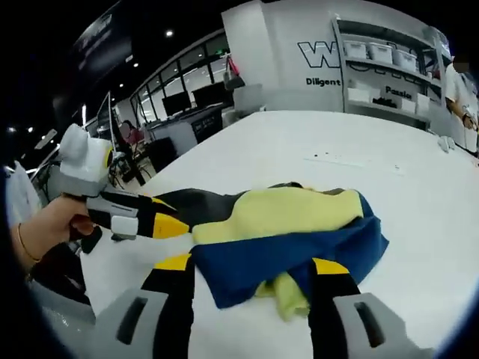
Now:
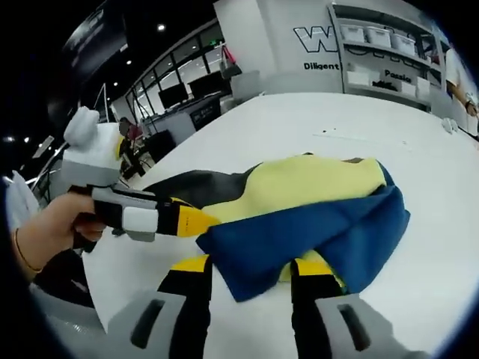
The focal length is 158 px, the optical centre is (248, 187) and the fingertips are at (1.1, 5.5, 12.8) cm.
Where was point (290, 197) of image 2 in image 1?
[271, 225]
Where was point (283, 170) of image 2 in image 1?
[267, 199]
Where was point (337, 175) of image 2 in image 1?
[315, 207]
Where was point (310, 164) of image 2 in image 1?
[293, 195]
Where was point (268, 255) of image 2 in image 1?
[247, 275]
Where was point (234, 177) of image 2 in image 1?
[225, 199]
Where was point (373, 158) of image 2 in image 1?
[353, 190]
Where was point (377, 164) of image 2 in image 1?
[357, 196]
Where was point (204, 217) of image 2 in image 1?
[191, 233]
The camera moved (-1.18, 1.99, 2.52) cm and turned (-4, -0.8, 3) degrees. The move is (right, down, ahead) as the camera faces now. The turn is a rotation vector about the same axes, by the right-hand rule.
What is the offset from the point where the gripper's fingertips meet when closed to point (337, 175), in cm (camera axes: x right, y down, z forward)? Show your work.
In image 1: (315, 207)
Lens distortion: too large to triangulate
Depth by eye ≈ 13.6 cm
Right of the camera ≈ 8.6 cm
Down from the camera ≈ -1.2 cm
Offset = (right, down, depth) - fingertips = (8.6, -1.2, 13.6) - (1.1, 5.5, 12.8) = (7.5, -6.7, 0.8) cm
Between the fingers? no
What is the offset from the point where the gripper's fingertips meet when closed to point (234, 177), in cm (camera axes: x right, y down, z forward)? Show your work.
In image 1: (225, 199)
Lens distortion: small
With the camera's turn undone = (225, 199) rotated by (4, 0.8, -3) degrees = (228, 189)
Parallax in y = 189 - 177 = 12 px
Pixels from centre = 189 - 187 = 2 px
Depth = (focal length × move down - pixels from centre × move ahead) / parallax = (158 × 1.99 - 2 × 2.52) / 12 = (314.42 - 5.04) / 12 = 309.38 / 12 = 25.8 cm
Right of the camera = (x - centre x) × depth / focal length = (234 - 248) × 25.8 / 158 = -2.3 cm
Down from the camera = (y - centre y) × depth / focal length = (177 - 187) × 25.8 / 158 = -1.6 cm
Offset = (right, down, depth) - fingertips = (-2.3, -1.6, 25.8) - (1.1, 5.5, 12.8) = (-3.4, -7.1, 13.0) cm
Between the fingers? no
